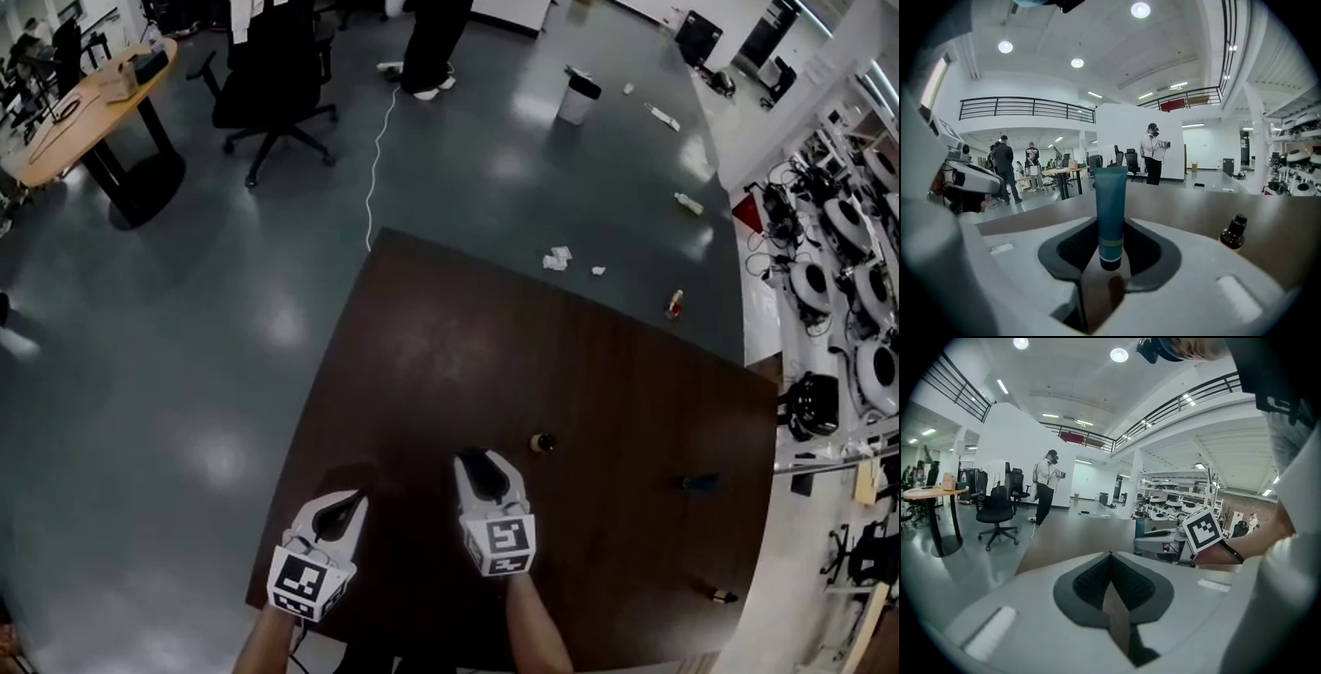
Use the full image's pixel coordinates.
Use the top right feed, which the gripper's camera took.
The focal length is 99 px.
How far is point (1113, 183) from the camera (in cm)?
9.3
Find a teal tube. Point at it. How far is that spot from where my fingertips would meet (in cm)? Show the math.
Where the fingertips would meet: pixel (1106, 216), depth ≈ 10.7 cm
Teal tube: pixel (1109, 203), depth ≈ 9.1 cm
Ahead = object depth − fingertip depth = 9.1 − 10.7 = -1.6 cm
Right of the fingertips ≈ 0.4 cm
Down from the fingertips ≈ -2.2 cm
Distance = √(ahead² + right² + down²) = √((-1.6)² + 0.4² + (-2.2)²) = 2.7 cm
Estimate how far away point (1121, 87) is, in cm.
566.3
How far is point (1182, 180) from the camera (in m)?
2.737
